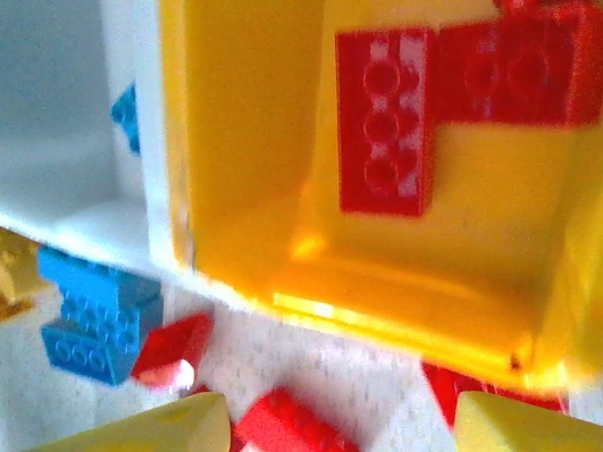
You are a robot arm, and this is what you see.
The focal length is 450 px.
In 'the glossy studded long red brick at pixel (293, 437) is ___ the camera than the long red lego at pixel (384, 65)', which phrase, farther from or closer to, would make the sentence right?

farther from

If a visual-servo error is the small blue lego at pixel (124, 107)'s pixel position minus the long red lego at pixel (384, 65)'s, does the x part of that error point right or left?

left

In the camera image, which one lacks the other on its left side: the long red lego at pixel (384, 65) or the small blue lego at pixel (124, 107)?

the small blue lego

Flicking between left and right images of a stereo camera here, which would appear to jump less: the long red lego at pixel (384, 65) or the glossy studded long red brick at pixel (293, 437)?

the glossy studded long red brick

